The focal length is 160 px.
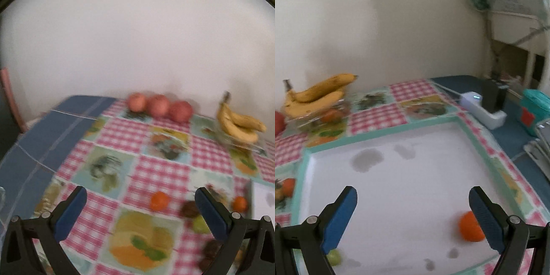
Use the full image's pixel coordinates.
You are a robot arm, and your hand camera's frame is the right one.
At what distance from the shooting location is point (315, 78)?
0.40 meters

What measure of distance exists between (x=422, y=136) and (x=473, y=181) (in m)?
0.12

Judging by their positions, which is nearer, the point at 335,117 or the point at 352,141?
the point at 352,141

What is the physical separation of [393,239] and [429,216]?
2.11 inches

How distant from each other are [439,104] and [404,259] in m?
0.33

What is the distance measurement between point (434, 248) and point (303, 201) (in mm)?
202

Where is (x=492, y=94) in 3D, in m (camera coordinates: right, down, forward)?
(0.157, -0.085, 0.267)

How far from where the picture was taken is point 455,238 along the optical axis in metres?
0.15

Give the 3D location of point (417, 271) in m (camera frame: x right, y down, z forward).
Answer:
(0.006, 0.149, 0.124)

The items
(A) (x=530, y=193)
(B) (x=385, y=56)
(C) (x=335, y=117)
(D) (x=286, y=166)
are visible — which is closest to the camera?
(A) (x=530, y=193)

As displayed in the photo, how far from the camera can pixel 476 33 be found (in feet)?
1.46

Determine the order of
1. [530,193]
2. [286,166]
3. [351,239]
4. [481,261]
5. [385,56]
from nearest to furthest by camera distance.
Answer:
[481,261]
[351,239]
[530,193]
[286,166]
[385,56]

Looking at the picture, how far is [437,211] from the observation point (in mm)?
179

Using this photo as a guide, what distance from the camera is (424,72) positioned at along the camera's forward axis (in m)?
0.50

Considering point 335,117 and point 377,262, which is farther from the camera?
point 335,117

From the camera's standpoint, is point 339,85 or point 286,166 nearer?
point 286,166

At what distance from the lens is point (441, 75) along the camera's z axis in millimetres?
525

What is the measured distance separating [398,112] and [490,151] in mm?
217

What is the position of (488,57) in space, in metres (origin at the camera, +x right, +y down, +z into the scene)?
(0.288, -0.309, 0.481)

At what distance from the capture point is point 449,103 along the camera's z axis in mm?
371

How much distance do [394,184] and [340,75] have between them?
0.975 feet

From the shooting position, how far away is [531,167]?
0.21 m

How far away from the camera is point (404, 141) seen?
27.4 cm
